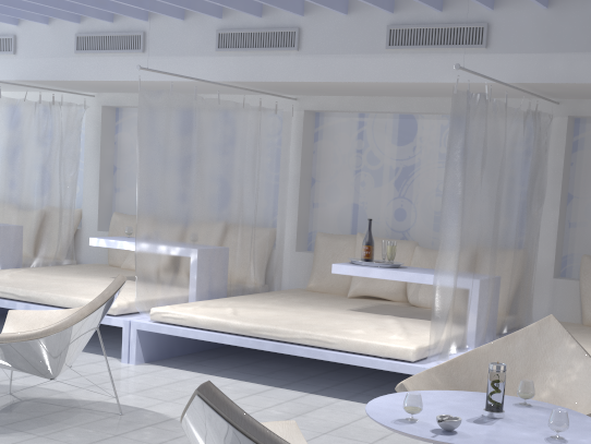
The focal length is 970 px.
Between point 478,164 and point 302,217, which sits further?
point 302,217

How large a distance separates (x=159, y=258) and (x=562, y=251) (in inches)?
117

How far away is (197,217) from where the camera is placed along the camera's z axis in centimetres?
711

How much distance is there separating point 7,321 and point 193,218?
1934 millimetres

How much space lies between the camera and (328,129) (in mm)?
8248

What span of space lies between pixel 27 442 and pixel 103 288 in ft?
8.99

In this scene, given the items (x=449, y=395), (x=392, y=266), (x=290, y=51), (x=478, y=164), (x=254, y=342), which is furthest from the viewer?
(x=290, y=51)

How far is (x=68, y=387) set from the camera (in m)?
5.71

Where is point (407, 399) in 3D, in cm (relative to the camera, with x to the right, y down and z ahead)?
(37, 59, 319)

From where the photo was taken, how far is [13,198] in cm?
850

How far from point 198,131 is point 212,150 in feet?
0.63

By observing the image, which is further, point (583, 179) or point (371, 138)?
point (371, 138)

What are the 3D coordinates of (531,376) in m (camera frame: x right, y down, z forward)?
(1.08, 0.71, 4.37)

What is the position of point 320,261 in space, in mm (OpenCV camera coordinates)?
(201, 324, 7917)

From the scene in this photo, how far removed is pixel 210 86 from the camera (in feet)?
25.8

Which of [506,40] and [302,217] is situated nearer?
[506,40]

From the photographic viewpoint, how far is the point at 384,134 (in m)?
7.98

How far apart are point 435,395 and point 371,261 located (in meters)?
3.11

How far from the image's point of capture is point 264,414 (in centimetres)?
534

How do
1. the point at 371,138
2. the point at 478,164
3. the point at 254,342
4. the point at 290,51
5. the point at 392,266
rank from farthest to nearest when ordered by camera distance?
the point at 371,138 > the point at 290,51 > the point at 392,266 > the point at 254,342 > the point at 478,164

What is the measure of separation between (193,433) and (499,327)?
3.92 m

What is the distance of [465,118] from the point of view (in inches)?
213

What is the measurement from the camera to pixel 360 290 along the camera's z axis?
760 cm
